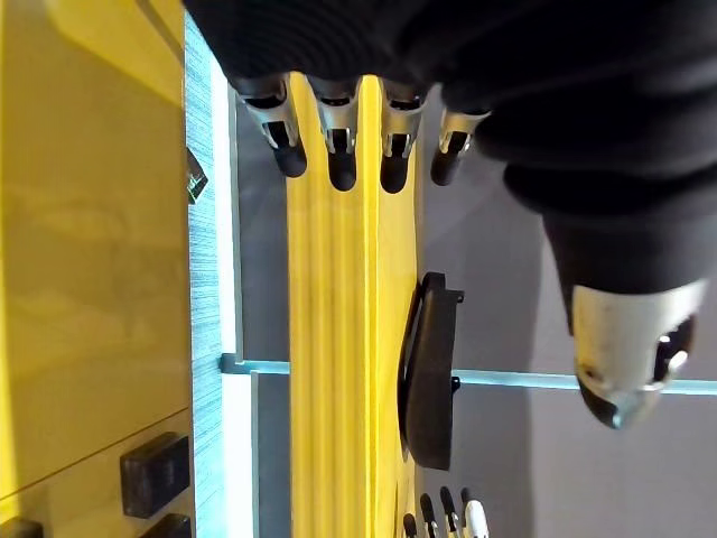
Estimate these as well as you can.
**Question:** Can you tell how far the spot at (353, 460) is from the camera?
**Answer:** Around 19.7 cm

**Question:** Can you tell how far the spot at (26, 195) is from the camera?
**Answer:** Around 39.2 cm

**Question:** Can you tell how far the spot at (156, 182) is from the camera?
**Answer:** Around 58.9 cm

**Question:** Can you tell how far the spot at (127, 470) is from the camera?
**Answer:** Around 52.5 cm

**Question:** Can you tell how far the spot at (269, 39) is from the camera?
**Answer:** Around 6.1 cm

**Question:** Can you tell how far the spot at (375, 188) is from the camera?
**Answer:** Around 18.7 cm

**Question:** Give me the range from the camera to the spot at (65, 490).
**Answer:** Around 44.4 cm

**Question:** How far do you reckon the spot at (353, 460) is from the spot at (65, 490)?
**Answer:** Around 47.9 cm

